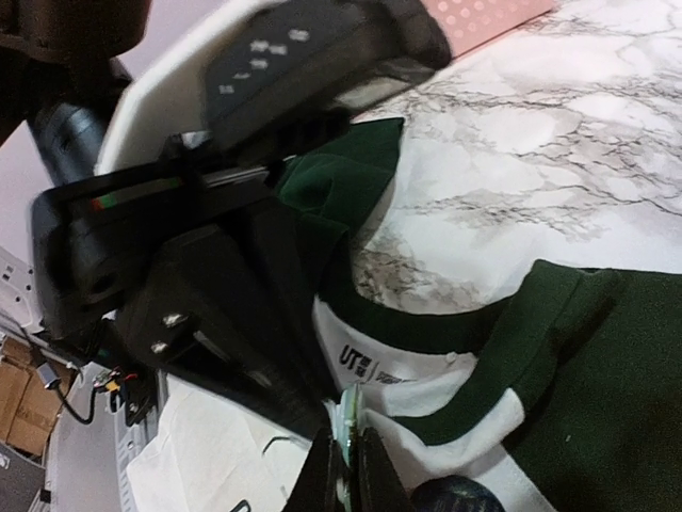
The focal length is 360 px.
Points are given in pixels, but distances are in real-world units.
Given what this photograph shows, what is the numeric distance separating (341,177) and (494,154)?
0.350 ft

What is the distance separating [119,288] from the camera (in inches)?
3.38

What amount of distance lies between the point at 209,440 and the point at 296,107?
10.16 inches

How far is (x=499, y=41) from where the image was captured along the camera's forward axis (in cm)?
27.5

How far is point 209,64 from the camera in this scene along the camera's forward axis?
6.6 centimetres

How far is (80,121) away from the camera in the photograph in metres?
0.10

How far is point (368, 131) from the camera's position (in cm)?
29.4

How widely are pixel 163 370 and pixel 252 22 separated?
0.366 ft

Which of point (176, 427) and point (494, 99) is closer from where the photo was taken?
point (494, 99)

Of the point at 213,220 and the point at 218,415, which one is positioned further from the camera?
the point at 218,415

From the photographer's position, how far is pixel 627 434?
0.09m

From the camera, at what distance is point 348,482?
0.08 m

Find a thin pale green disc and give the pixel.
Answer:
(351,414)

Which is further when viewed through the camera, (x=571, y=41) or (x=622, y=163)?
(x=571, y=41)

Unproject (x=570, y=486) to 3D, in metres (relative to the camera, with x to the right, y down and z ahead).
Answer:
(0.085, 0.086, 0.097)

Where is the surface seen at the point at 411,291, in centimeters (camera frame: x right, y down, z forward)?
(4.0, 2.1, 20.5)

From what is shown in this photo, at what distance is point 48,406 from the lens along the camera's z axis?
572mm

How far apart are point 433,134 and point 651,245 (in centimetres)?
17.9
